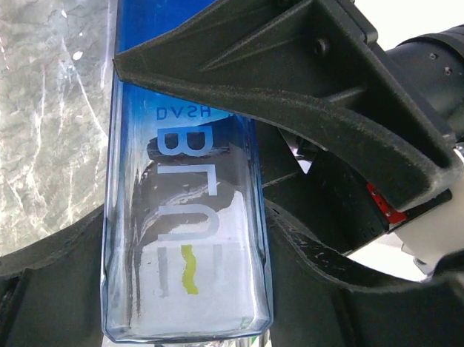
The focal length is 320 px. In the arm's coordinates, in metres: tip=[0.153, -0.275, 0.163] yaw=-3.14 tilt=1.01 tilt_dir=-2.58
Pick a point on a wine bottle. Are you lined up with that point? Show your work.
Wine bottle: pixel (187, 214)
Going straight down, the gripper lands at: (29, 143)
Gap right in the picture: about -0.024 m, ignoring height (the point only appears right of the landing spot because of the viewpoint)
Gap up in the picture: about 0.016 m, ignoring height (the point only appears below the landing spot because of the viewpoint)
Picture right, in the arm's axes = (cos(yaw), sin(yaw)) = (cos(-3.14), sin(-3.14)) = (-1.000, -0.002)
Picture up, in the arm's axes = (-sin(yaw), cos(yaw)) = (0.002, -1.000)
Move = gap right * picture right + gap up * picture up = -0.024 * (-1.000, -0.002) + 0.016 * (0.002, -1.000) = (0.024, -0.016) m
Goal = tip + move = (0.153, -0.275) + (0.024, -0.016) = (0.177, -0.291) m
Length of the move = sqrt(0.024^2 + (-0.016)^2) = 0.029 m
Lined up (within 0.02 m)? 0.029 >= 0.02, so no
